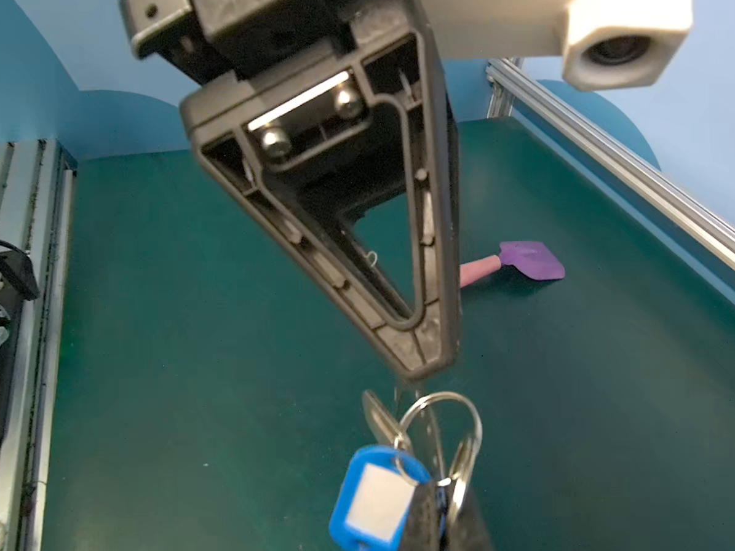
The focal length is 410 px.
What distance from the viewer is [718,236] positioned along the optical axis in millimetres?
441

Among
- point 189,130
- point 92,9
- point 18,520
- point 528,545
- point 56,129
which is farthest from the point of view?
point 56,129

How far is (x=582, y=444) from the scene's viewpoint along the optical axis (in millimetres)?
350

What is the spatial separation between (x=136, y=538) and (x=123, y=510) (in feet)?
0.07

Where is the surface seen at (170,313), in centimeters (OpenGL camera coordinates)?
(-18.1, -3.3, -43.3)

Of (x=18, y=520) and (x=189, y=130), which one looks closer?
(x=189, y=130)

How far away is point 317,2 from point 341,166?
4.3 centimetres

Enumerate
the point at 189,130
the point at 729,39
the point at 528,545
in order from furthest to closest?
the point at 729,39, the point at 528,545, the point at 189,130

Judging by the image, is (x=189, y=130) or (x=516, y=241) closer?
(x=189, y=130)

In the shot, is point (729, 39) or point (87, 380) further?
point (729, 39)

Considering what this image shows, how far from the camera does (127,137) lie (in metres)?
0.63

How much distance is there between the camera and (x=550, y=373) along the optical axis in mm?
397

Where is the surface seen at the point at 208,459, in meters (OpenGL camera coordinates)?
(-0.115, -0.130, -0.341)

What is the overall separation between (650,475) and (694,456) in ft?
0.18

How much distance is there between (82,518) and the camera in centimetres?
31.7

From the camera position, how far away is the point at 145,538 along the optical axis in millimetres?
307

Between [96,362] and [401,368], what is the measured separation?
1.200 ft

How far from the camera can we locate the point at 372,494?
0.11m

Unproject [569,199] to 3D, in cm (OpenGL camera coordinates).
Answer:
(32.4, 11.4, -61.3)

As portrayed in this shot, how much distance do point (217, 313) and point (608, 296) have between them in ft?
1.46

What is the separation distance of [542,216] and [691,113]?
231 mm

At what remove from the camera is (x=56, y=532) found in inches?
12.31

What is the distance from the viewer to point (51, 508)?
32.2 centimetres
